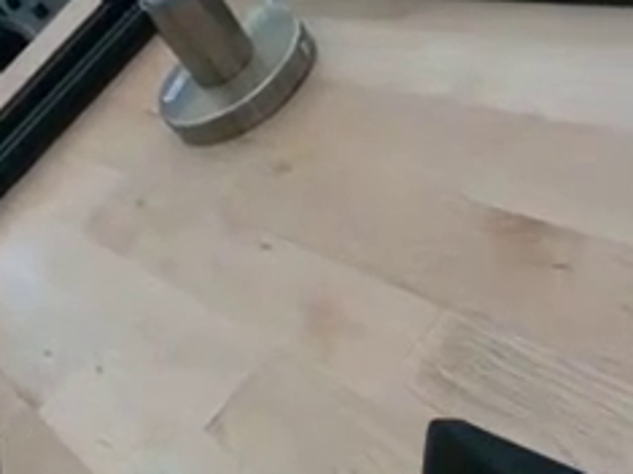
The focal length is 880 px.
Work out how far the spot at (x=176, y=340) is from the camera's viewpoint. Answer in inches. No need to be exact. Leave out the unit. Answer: 16
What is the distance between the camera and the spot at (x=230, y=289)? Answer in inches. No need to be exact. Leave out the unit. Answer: 16
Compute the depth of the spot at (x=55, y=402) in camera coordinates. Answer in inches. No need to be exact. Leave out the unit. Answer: 17
